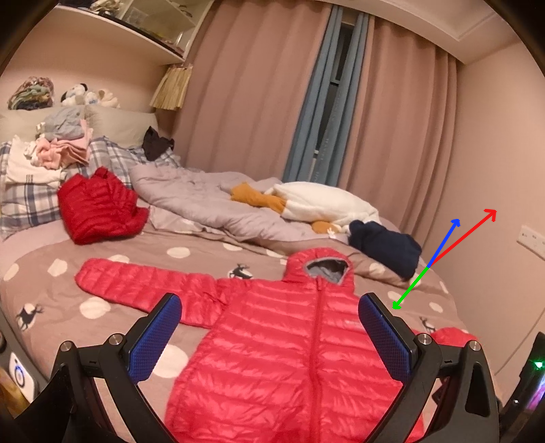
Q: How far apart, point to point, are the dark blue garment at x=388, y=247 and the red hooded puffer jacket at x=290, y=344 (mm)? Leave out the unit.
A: 563
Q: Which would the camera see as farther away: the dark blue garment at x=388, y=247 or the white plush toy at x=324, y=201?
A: white plush toy
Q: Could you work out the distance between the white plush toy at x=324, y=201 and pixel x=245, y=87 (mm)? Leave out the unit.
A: 1118
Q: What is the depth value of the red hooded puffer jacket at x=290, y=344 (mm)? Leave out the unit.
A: 321
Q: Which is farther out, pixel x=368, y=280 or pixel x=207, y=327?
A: pixel x=368, y=280
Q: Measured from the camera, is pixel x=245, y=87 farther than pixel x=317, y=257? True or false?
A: true
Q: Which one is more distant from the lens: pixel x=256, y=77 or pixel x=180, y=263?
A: pixel x=256, y=77
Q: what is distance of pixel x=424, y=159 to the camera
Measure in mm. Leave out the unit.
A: 1210
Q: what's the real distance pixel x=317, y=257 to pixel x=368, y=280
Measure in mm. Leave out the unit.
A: 235
